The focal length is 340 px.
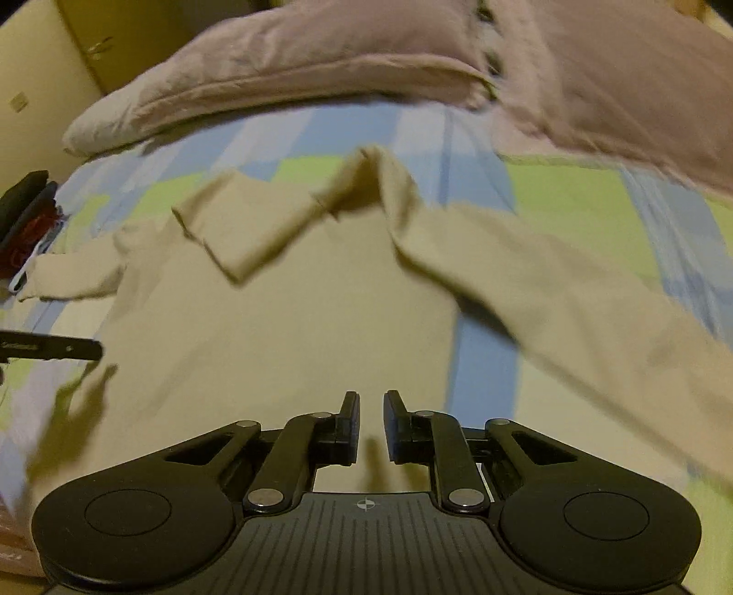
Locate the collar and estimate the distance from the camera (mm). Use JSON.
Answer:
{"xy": [366, 182], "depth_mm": 286}

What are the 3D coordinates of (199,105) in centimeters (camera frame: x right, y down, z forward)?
(-28.8, -40.6, 49.3)

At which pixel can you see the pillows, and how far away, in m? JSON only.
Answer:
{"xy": [298, 77], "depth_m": 0.426}

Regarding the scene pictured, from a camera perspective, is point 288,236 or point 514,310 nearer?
point 514,310

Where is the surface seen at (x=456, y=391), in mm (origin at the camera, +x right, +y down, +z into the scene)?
(67, 45, 210)

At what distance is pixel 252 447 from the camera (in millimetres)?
81

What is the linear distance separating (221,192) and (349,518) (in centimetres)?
38.8

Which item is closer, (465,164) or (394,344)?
(394,344)

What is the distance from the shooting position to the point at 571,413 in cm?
18.0

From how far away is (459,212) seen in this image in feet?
0.940

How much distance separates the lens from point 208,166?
0.453 metres

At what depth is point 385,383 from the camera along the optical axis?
219 millimetres

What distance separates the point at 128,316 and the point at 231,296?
5.46 inches

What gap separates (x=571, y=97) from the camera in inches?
10.78

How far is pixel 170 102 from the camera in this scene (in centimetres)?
48.6

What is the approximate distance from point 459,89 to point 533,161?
16.1 cm

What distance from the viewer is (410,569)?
0.041 m

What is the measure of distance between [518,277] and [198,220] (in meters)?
0.337

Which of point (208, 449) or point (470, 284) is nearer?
point (208, 449)
